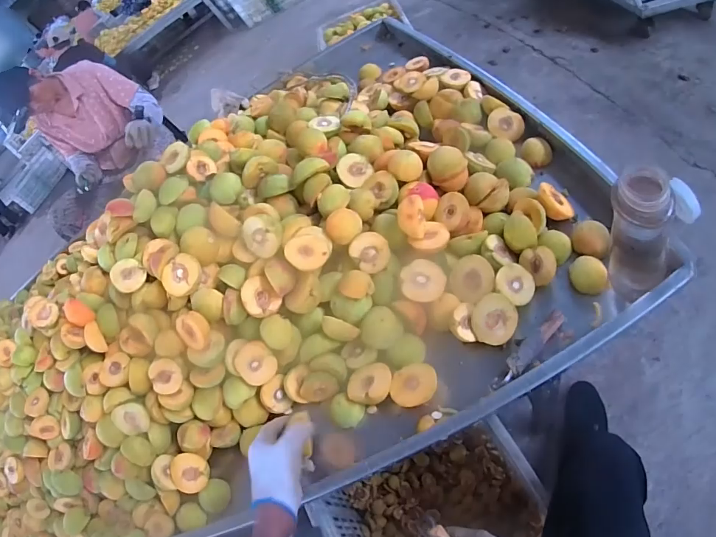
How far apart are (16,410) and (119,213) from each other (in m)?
0.495

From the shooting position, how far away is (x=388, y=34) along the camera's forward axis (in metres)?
1.284

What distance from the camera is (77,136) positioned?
149.7 cm

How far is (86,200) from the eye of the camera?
1570 mm

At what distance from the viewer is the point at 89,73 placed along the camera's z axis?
131.1 cm

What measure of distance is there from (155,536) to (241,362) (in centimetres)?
35.4

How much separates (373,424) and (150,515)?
43.2cm

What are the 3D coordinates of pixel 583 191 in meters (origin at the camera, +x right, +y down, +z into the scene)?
(0.415, -0.149, 0.753)

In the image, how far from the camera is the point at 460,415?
1.800 ft

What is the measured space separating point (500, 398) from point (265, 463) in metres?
0.312

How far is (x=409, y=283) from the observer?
2.223 feet

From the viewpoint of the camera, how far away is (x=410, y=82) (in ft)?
3.223

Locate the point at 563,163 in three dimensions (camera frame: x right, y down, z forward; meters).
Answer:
(0.394, -0.204, 0.787)

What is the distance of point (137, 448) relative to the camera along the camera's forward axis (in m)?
0.641

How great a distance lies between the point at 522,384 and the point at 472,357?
0.121 m

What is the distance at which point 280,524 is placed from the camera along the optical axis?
0.456 metres

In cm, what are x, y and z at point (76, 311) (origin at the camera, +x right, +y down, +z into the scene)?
(-49.9, 6.7, 69.8)
